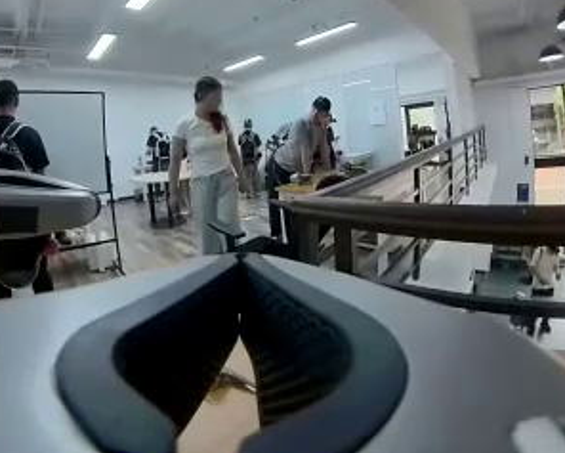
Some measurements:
Q: In this picture, how far from the camera is the surface at (x=48, y=31) (m)? Return JSON.
A: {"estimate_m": 3.40}
Q: Which is farther out, the surface at (x=134, y=232) or the surface at (x=418, y=278)? Return JSON.
A: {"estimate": "surface at (x=134, y=232)"}
Q: Estimate the camera's range to the surface at (x=104, y=245). In m, please. Return JSON.
A: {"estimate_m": 2.65}
Q: Tell me how far it is between the surface at (x=128, y=14) and the surface at (x=134, y=232). In m, please. Return JSON.
A: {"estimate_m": 3.72}
Q: Which has the larger distance to the camera, the surface at (x=128, y=14) or the surface at (x=340, y=64)? Return JSON.
A: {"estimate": "surface at (x=340, y=64)"}
Q: How much distance lies between the surface at (x=418, y=278) and the surface at (x=155, y=71), point to point (m)? Return JSON.
A: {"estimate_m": 5.72}
Q: Estimate the distance that separates the surface at (x=48, y=31) and the surface at (x=104, y=245). In m, please. Return JSON.
A: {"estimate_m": 4.42}
